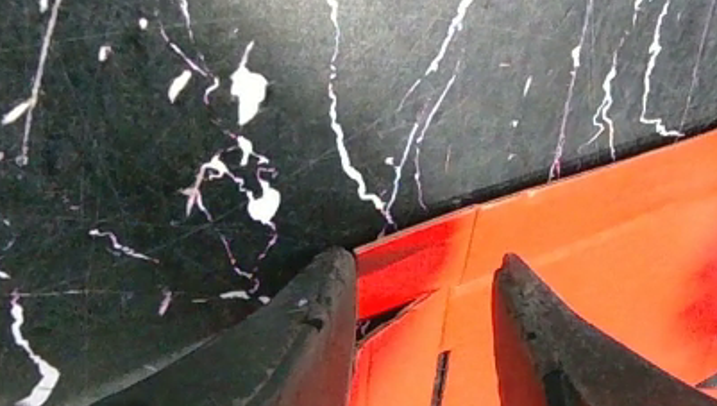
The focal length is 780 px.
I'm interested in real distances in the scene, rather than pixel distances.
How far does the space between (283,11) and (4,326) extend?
64 millimetres

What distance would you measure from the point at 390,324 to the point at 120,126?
76 millimetres

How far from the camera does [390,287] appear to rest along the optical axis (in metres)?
0.161

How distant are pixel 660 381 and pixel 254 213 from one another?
76mm

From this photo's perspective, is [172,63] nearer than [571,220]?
Yes

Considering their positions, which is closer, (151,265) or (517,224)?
(151,265)

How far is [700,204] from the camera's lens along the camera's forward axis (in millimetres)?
208

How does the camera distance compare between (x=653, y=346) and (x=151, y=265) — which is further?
(x=653, y=346)

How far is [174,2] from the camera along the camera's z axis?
4.18 inches

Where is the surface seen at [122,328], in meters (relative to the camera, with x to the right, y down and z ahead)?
(-0.039, 0.021, 0.134)

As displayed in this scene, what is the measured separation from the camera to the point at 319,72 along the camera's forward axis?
4.89 inches

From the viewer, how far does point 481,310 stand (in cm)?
18.3

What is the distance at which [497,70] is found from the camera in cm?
14.3

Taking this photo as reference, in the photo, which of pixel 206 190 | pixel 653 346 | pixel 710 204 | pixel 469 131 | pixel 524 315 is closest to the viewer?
pixel 524 315

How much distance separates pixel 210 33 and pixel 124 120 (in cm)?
1.7

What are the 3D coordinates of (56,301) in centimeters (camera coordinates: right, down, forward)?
(-4.6, 1.5, 12.5)

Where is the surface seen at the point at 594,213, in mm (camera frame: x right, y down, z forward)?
(58, 3, 184)

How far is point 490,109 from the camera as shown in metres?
0.148

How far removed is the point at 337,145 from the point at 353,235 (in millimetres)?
22

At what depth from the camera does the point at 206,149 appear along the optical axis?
4.81 inches

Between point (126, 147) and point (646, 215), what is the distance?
13.6 cm

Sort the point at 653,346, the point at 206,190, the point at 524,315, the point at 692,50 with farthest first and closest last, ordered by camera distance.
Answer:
the point at 653,346, the point at 692,50, the point at 206,190, the point at 524,315

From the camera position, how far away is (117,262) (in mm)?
127
